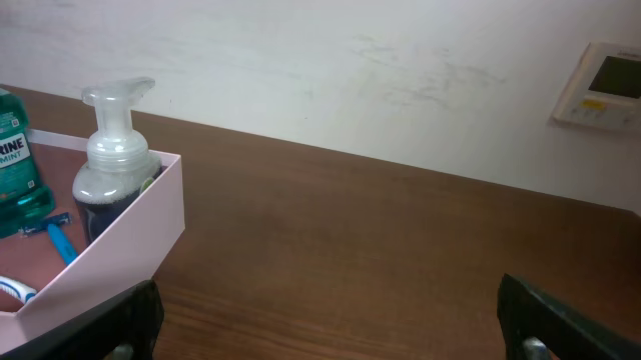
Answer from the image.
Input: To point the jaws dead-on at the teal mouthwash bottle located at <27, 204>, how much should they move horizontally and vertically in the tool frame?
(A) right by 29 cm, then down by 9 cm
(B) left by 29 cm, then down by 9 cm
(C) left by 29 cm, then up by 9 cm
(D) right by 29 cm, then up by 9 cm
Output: (B) left by 29 cm, then down by 9 cm
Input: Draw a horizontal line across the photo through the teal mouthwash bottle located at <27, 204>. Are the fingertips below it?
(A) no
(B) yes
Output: (B) yes
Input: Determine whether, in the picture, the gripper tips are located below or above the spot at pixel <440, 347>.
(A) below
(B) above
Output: (B) above
